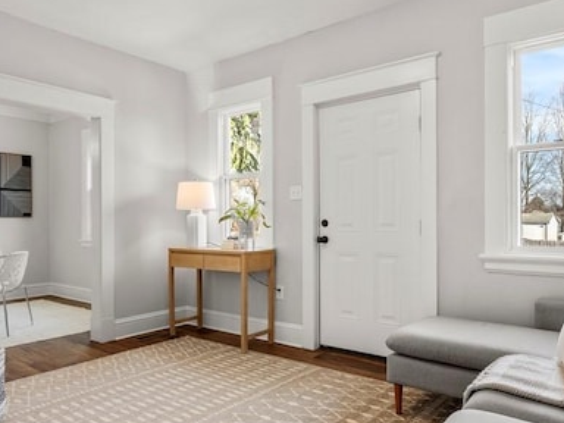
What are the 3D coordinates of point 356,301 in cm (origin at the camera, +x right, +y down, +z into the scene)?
(57, 69, 350)

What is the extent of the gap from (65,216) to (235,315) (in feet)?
10.8

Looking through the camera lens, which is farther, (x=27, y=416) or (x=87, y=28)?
(x=87, y=28)

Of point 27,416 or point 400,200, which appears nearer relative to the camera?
point 27,416

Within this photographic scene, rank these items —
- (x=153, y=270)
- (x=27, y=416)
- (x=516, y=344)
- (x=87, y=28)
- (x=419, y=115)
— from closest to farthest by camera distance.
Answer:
(x=516, y=344), (x=27, y=416), (x=419, y=115), (x=87, y=28), (x=153, y=270)

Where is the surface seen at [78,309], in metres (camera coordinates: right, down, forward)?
(-2.36, 1.14, 5.49)

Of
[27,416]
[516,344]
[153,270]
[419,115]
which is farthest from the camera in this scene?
[153,270]

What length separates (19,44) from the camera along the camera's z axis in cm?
359

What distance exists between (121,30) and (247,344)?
269 centimetres

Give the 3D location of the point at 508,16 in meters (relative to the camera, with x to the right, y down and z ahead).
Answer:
(1.37, -1.17, 2.76)

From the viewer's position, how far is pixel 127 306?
14.0ft

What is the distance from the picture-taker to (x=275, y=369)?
320 cm

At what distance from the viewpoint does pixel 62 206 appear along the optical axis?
6339 mm

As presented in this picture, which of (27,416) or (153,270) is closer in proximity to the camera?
(27,416)

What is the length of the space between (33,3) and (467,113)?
3060mm

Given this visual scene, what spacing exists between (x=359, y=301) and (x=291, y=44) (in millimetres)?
2160

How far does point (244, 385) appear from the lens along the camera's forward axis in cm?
289

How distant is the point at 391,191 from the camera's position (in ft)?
10.9

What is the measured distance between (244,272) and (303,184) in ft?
2.77

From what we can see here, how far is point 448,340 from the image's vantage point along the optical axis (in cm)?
221

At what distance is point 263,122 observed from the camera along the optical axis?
4019mm

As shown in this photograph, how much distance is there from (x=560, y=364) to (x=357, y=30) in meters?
2.69

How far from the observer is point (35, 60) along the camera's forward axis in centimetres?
368
